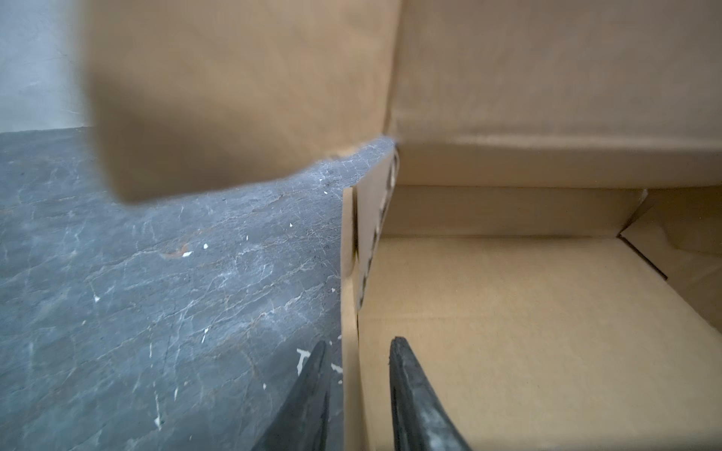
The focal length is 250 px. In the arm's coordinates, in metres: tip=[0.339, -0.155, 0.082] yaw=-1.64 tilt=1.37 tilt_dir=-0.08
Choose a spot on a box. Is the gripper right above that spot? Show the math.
Box: at (527, 293)
Where the gripper would land: (357, 374)
Error right in the picture ≈ 0.142 m
Error up in the picture ≈ 0.079 m
Picture right, in the arm's axes = (cos(yaw), sin(yaw)) = (cos(-1.64), sin(-1.64)) = (-0.069, -0.998)
Picture up, in the arm's axes = (-sin(yaw), cos(yaw)) = (0.998, -0.069)
Move = error right × picture right + error up × picture up = 0.142 × (-0.069, -0.998) + 0.079 × (0.998, -0.069) = (0.069, -0.147) m
Target = tip + move = (0.339, -0.155) + (0.069, -0.147) = (0.408, -0.302) m
Length of the move = √(0.069² + (-0.147)²) = 0.162 m
Lined up (within 0.02 m)? 0.162 ≥ 0.02, so no
